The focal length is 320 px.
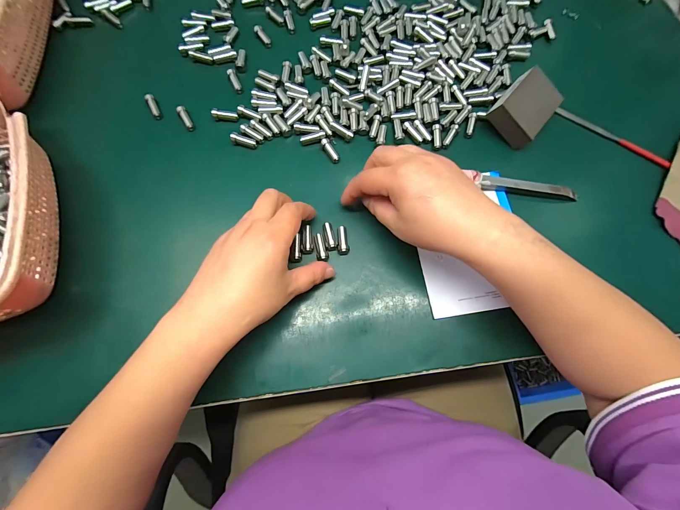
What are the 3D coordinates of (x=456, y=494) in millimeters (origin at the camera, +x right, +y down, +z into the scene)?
(74, 153, 203)

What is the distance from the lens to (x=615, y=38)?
1.431 feet

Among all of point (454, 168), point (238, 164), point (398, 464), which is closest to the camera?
point (398, 464)

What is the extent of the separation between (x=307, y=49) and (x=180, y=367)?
1.216 ft

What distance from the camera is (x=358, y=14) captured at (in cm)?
39.4

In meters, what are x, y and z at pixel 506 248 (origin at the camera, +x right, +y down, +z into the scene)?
(0.117, -0.005, 0.224)

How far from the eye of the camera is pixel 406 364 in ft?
0.92

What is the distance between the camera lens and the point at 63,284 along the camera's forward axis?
11.60 inches

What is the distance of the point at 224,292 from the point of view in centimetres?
22.1

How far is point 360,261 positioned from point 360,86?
206mm

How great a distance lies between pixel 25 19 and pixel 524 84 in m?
0.53

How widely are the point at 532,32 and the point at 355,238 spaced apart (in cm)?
35.3

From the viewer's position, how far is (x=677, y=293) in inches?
12.67

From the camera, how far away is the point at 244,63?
1.211ft

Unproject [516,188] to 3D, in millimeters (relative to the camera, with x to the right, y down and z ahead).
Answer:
(182, -69, 326)

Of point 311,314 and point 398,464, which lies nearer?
point 398,464

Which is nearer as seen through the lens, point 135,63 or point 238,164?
point 238,164

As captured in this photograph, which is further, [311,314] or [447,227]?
[311,314]

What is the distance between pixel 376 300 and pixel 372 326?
24 millimetres

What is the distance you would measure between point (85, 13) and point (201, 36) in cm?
14.9

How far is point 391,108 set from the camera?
1.167 feet

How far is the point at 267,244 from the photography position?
0.770ft

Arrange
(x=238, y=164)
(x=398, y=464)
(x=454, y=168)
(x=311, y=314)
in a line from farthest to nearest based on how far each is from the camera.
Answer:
1. (x=238, y=164)
2. (x=311, y=314)
3. (x=454, y=168)
4. (x=398, y=464)
